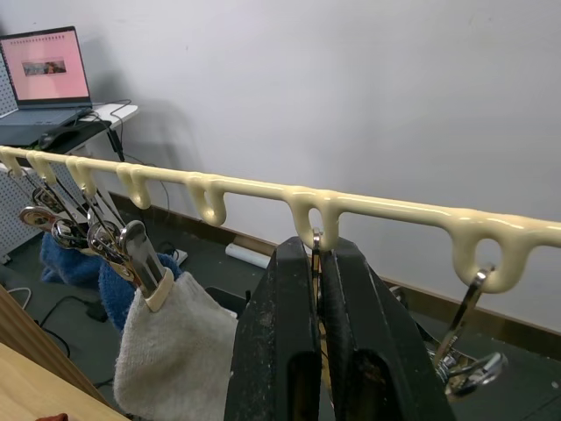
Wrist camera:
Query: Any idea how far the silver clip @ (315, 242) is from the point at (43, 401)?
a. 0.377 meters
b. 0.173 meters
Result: a
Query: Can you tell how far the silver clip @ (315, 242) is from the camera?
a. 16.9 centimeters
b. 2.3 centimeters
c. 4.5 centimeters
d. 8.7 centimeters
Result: d
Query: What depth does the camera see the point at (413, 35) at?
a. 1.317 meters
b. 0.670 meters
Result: b
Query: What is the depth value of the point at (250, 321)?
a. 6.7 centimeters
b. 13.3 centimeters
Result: a
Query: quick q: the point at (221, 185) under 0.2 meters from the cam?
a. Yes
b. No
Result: a
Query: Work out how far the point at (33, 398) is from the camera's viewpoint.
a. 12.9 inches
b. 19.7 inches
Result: a
